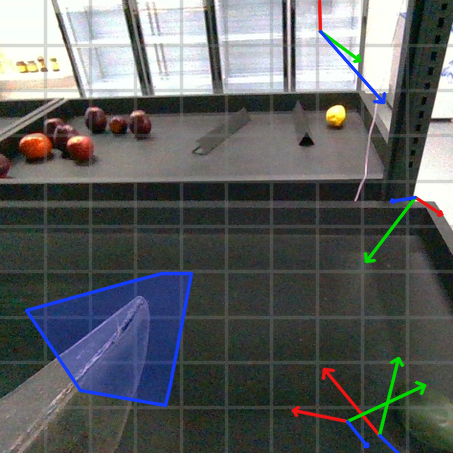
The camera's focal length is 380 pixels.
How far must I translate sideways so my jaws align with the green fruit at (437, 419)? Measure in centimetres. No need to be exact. 18 centimetres to the right.
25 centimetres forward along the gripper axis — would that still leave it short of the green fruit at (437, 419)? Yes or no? No.
